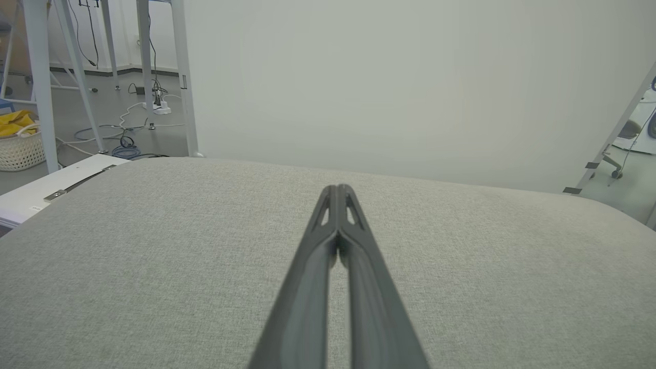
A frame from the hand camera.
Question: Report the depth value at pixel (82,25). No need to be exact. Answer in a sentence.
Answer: That's 194 centimetres.

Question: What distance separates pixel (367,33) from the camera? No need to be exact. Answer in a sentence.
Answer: Its depth is about 57 centimetres.

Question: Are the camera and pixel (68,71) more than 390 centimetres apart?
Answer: no

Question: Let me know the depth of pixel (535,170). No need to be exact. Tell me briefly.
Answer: About 73 centimetres.

